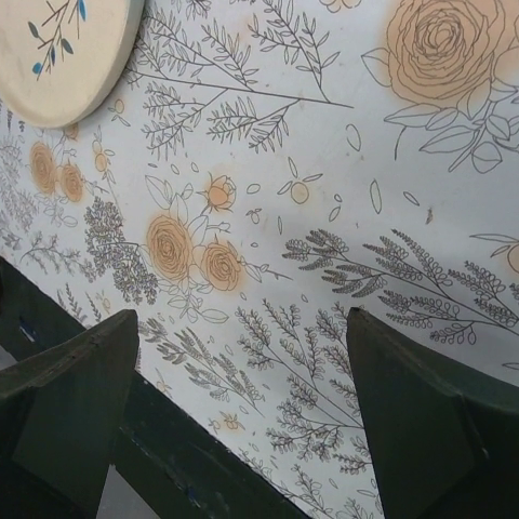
- Can you see if the plate at pixel (54, 54) is left of the fingertips?
- yes
- Determine if the end effector, advanced 10 cm along its pointing direction, would still be short of the plate at pixel (54, 54).
- yes
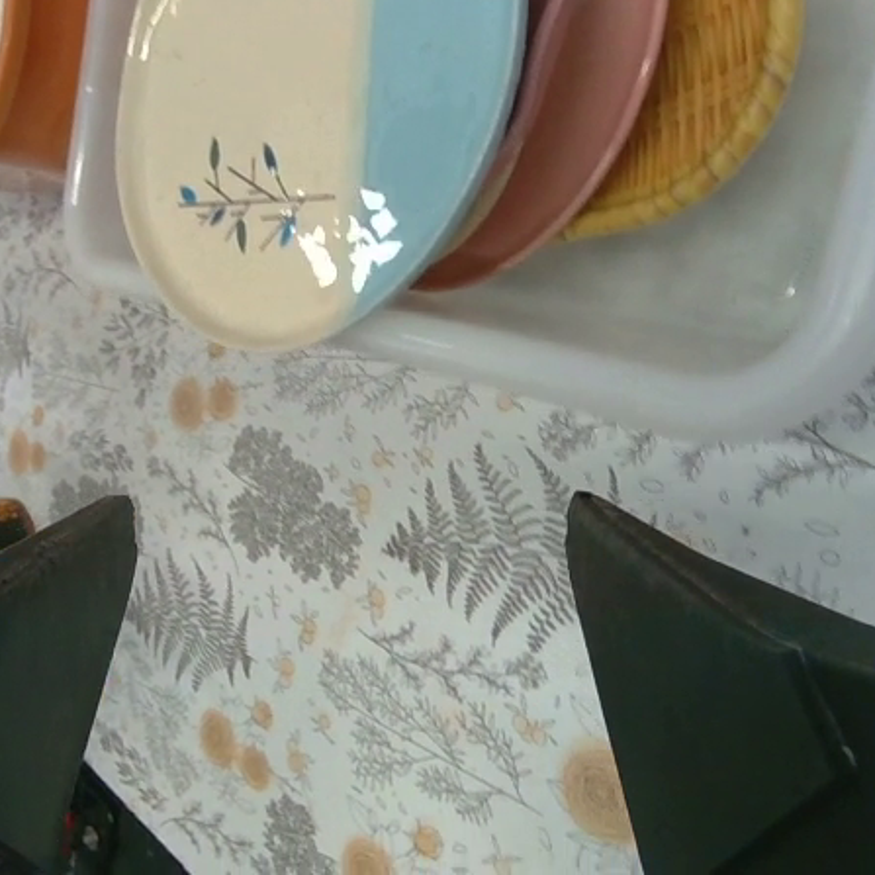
- Can you see if the cream-and-light-blue plate at pixel (320, 87) is left of the fingertips?
- yes
- Determine if the end effector, advanced 9 cm along its pointing direction, would still be short of the cream-and-light-blue plate at pixel (320, 87).
- yes
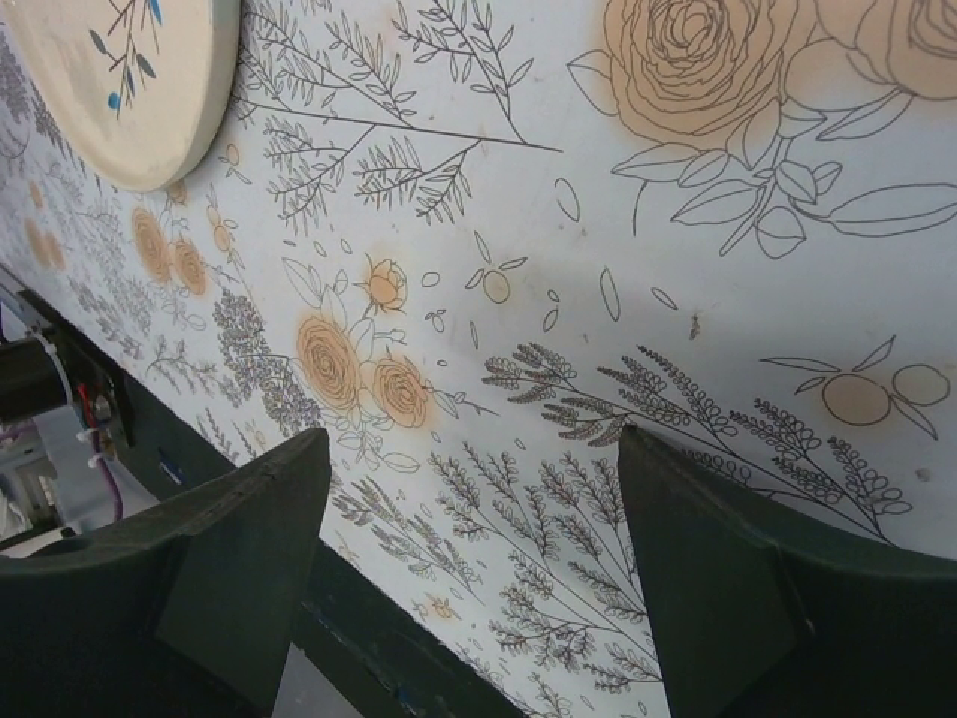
- Can you see if the plate at pixel (130, 75) is left of the fingertips?
- yes
- Determine if the end effector, advanced 12 cm along its pointing direction, would still be short of the plate at pixel (130, 75).
- yes
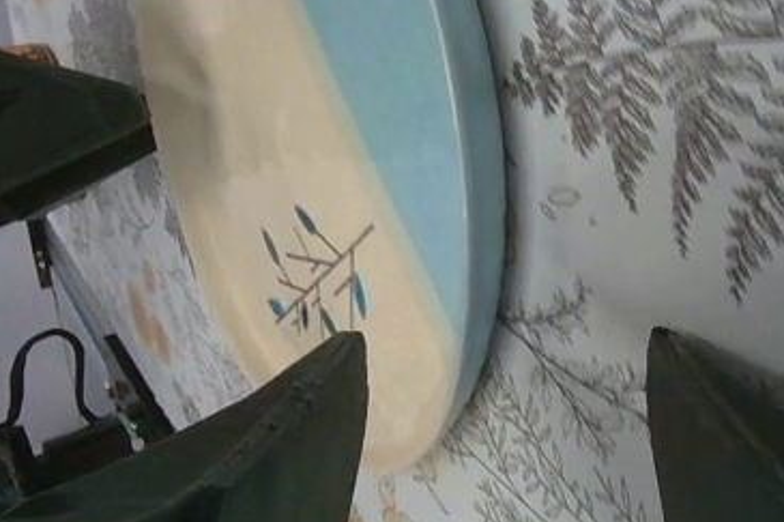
- Can you see if the cream-and-light-blue plate at pixel (321, 78) is left of the fingertips?
- yes
- Determine if the end effector, advanced 20 cm along its pointing direction, would still be short of the cream-and-light-blue plate at pixel (321, 78).
- no
